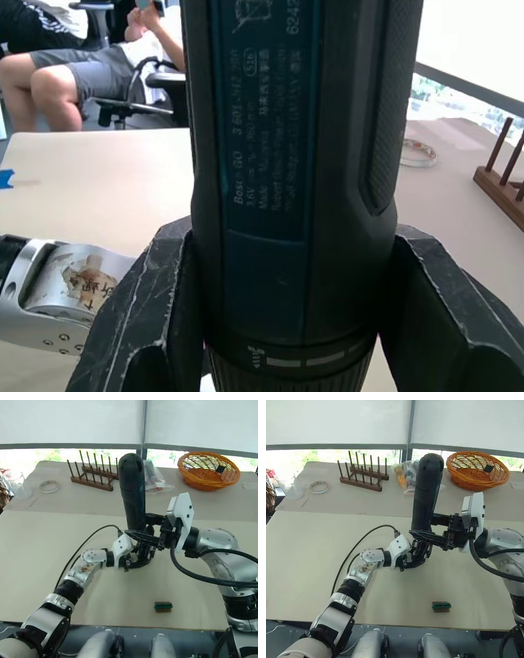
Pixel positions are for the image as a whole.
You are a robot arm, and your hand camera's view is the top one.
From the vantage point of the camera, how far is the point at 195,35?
0.060 metres

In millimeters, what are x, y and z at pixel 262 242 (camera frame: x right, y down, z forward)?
(0, 7, 66)

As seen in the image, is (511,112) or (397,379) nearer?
(397,379)

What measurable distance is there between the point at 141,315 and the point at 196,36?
4.2 cm

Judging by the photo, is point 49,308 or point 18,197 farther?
point 18,197

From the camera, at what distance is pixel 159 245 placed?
7.7 centimetres

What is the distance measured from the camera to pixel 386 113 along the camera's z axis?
0.060 m

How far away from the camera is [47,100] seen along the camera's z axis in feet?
4.595

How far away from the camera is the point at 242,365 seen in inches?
3.15

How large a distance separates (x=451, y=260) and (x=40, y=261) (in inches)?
8.56

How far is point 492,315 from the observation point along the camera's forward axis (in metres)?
0.062

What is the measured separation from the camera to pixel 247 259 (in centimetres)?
6.8

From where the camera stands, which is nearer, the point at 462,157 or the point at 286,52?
the point at 286,52

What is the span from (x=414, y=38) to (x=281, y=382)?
0.064 m

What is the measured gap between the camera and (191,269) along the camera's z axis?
0.074m

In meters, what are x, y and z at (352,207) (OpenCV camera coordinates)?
(0.014, 0.002, 0.063)
